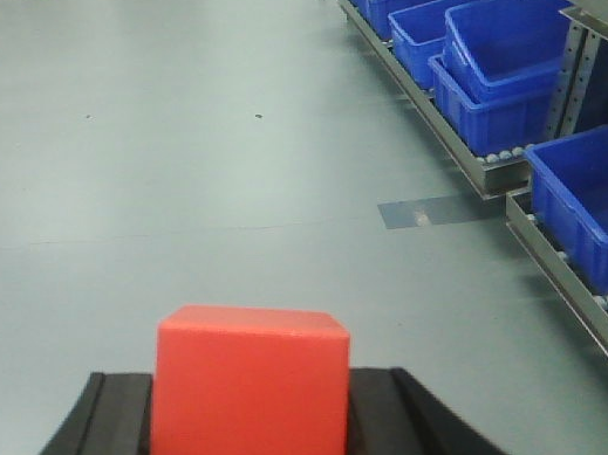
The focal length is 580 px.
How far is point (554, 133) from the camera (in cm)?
141.8
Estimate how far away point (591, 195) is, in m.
1.354
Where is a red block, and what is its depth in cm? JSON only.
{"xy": [250, 392], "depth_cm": 10.4}
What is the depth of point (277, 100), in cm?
238.2
